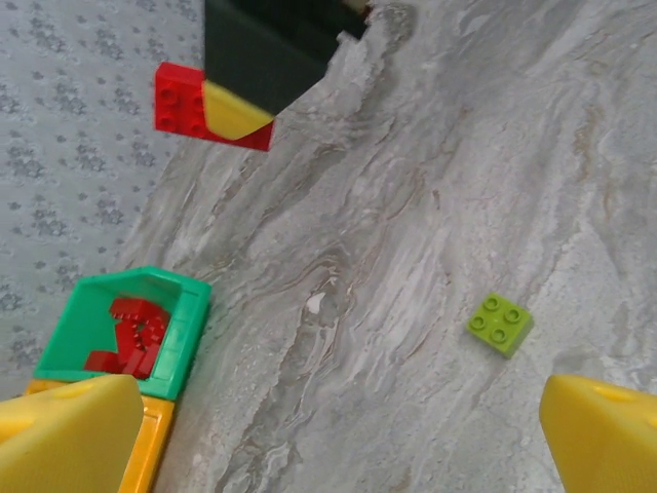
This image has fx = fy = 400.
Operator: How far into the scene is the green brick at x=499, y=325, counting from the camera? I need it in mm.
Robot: 269 mm.
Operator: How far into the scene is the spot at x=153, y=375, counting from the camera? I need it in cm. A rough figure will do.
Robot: 38 cm.
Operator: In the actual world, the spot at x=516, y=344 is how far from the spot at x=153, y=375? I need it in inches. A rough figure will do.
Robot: 13 in.
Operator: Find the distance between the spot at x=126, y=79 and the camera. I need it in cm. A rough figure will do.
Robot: 66 cm.
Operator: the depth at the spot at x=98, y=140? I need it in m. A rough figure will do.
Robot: 0.63 m.
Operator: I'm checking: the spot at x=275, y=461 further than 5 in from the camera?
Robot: Yes.
